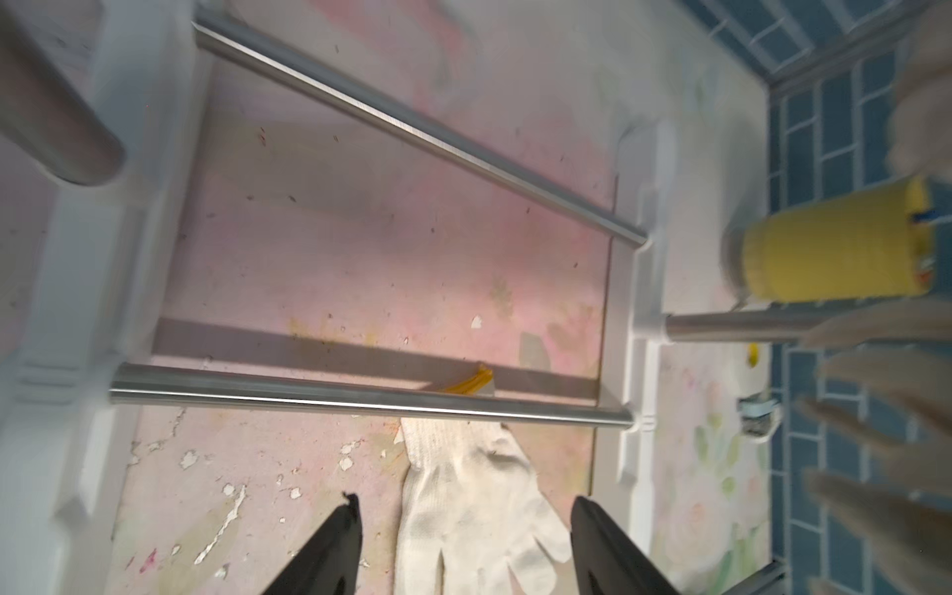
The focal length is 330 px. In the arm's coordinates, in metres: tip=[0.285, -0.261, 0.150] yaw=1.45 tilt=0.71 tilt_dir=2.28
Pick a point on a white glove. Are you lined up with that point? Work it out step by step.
White glove: pixel (481, 517)
Going straight down, the gripper lands at: (369, 421)
Gap right in the image ≈ 0.085 m
Gap up in the image ≈ -0.079 m
Image right, in the arm's axes = (cos(yaw), sin(yaw)) = (cos(1.45), sin(1.45)) = (0.121, 0.993)
Image up, in the arm's axes = (-sin(yaw), cos(yaw)) = (-0.993, 0.121)
Move = gap right × image right + gap up × image up = 0.085 × (0.121, 0.993) + (-0.079) × (-0.993, 0.121) = (0.089, 0.075) m
Goal = tip + move = (0.285, -0.261) + (0.089, 0.075) = (0.374, -0.186) m
Length of the move = √(0.089² + 0.075²) = 0.116 m
Lined up (within 0.02 m)? 0.116 ≥ 0.02, so no
